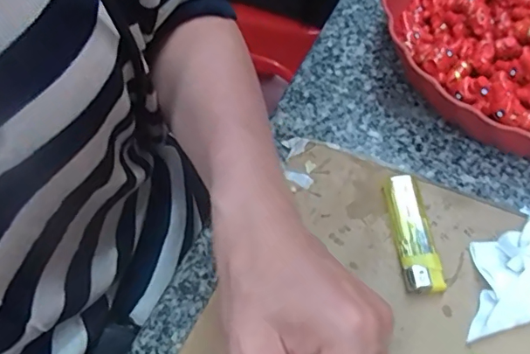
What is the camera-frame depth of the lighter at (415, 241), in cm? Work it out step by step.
Edges: (397, 174), (428, 294)
Physical span across the view: about 7.7 cm
Span in the image = sqrt((428 - 397)^2 + (294 - 174)^2) = 124 px
Focal length: about 490 px
Distance = focal length * physical span / span in the image = 490 * 7.7 / 124 = 30.4 cm
